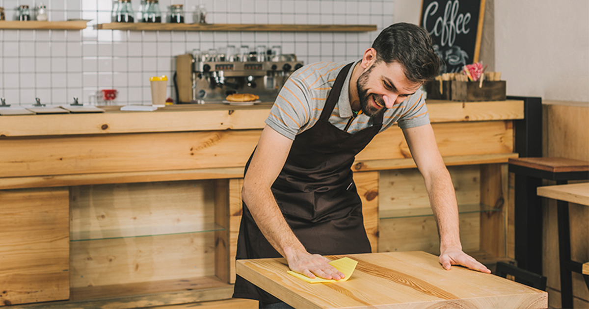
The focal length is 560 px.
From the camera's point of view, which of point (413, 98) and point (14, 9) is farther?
point (14, 9)

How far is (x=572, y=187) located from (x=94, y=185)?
2086 millimetres

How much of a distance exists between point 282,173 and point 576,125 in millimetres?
1639

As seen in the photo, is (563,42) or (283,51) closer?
(563,42)

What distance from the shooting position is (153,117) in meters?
2.42

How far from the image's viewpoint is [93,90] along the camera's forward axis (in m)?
4.63

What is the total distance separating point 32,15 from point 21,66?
0.41 m

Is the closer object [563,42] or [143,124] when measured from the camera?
[143,124]

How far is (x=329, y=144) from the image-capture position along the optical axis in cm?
180

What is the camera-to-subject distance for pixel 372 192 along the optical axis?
274 cm

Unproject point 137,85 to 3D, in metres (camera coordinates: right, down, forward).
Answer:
(-1.33, -0.59, 4.70)

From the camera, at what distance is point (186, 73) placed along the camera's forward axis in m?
4.52

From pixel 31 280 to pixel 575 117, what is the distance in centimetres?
259

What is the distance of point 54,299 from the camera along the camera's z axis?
238 centimetres

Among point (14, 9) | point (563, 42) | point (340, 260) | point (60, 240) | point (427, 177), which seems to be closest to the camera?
point (340, 260)

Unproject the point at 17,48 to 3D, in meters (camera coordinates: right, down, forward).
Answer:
(-2.20, -0.84, 4.43)

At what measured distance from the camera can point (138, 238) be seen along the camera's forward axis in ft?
8.70

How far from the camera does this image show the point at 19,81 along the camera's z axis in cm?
445

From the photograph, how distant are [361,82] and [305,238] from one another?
0.60 meters

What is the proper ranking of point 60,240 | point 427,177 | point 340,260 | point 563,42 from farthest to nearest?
point 563,42 > point 60,240 > point 427,177 > point 340,260

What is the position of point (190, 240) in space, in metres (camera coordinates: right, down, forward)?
(-0.52, 0.43, 2.77)

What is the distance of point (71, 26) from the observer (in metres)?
4.37

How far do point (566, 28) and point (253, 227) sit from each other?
211 cm
